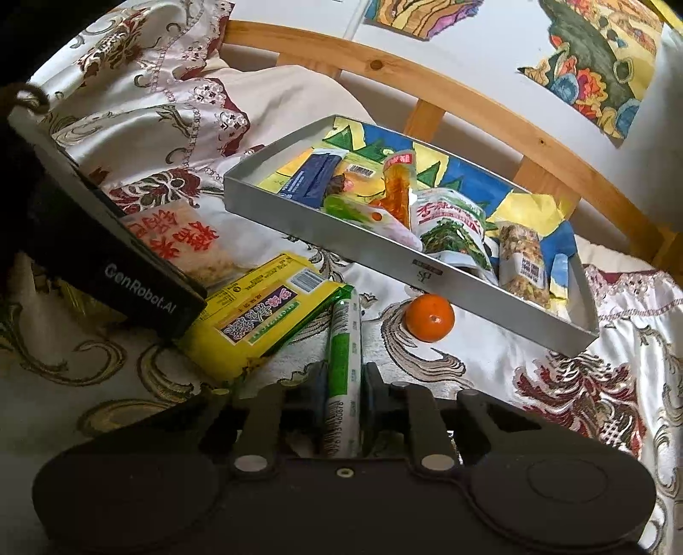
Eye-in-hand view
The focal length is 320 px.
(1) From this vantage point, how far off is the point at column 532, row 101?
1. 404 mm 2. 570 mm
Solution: 1. 404 mm
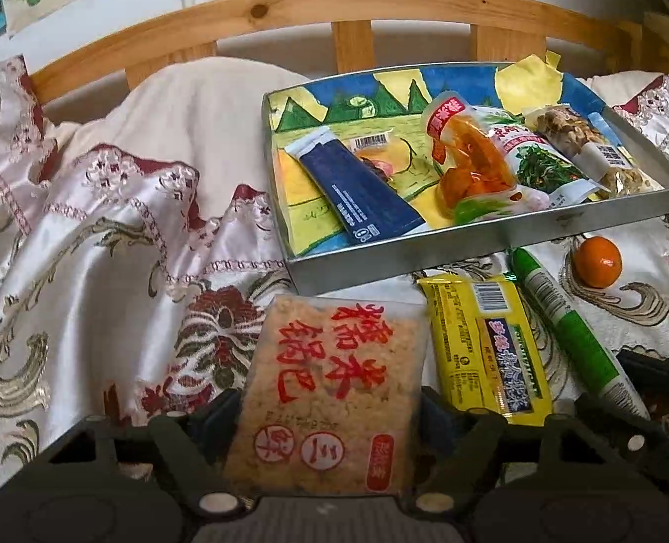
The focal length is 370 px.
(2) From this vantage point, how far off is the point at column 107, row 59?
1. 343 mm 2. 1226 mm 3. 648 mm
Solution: 1. 343 mm
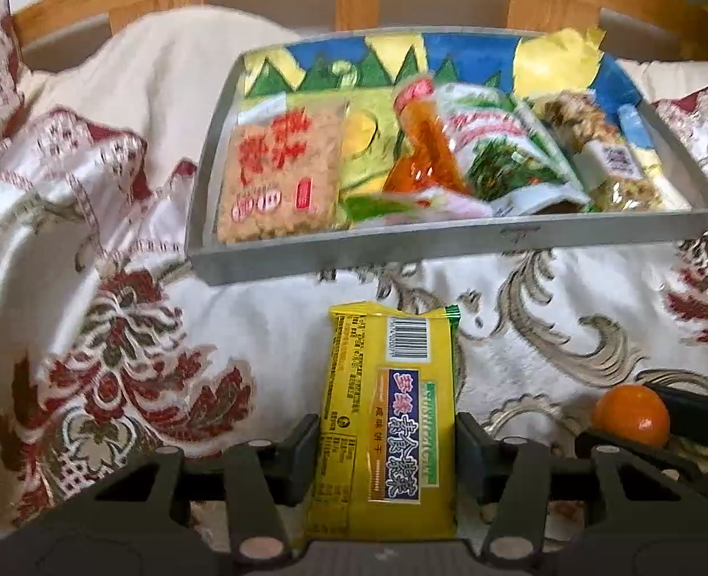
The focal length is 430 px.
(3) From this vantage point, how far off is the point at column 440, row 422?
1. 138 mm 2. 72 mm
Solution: 1. 138 mm
